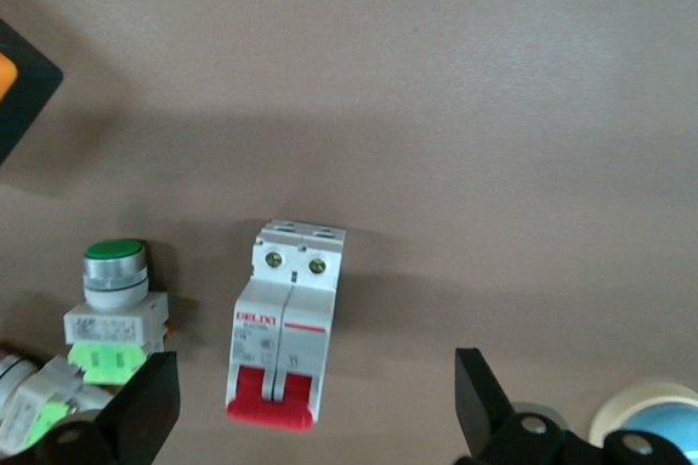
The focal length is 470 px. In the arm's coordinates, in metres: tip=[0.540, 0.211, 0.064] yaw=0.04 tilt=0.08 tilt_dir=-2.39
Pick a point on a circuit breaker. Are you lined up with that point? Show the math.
Circuit breaker: at (283, 338)
Spot straight below the gripper: (319, 343)
Gap right in the image ~ -0.013 m
Gap up in the image ~ 0.003 m
Image right, in the arm's axes = (cos(yaw), sin(yaw)) = (cos(0.04), sin(0.04)) = (0.999, 0.040)
Image up, in the arm's axes = (-sin(yaw), cos(yaw)) = (-0.040, 0.999)
Move = gap right * image right + gap up * image up = -0.013 * (0.999, 0.040) + 0.003 * (-0.040, 0.999) = (-0.013, 0.002) m
Target = tip + move = (0.540, 0.211) + (-0.013, 0.002) = (0.527, 0.213) m
Length of the move = sqrt((-0.013)**2 + 0.002**2) = 0.013 m
Lined up (within 0.02 m)? 0.013 < 0.02, so yes
